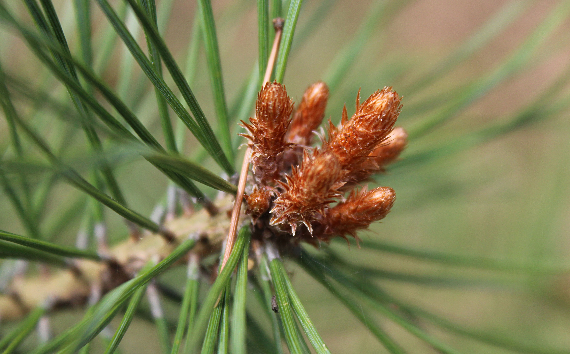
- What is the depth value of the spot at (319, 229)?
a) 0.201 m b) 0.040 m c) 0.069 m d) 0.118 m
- c
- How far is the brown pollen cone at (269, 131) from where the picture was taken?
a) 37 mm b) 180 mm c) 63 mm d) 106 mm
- c
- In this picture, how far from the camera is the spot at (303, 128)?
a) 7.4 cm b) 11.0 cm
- a
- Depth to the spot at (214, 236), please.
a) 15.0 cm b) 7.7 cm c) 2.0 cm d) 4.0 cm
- b
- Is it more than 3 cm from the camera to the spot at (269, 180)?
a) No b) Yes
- b
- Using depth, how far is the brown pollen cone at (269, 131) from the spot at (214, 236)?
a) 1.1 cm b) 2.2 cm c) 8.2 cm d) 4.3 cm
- b
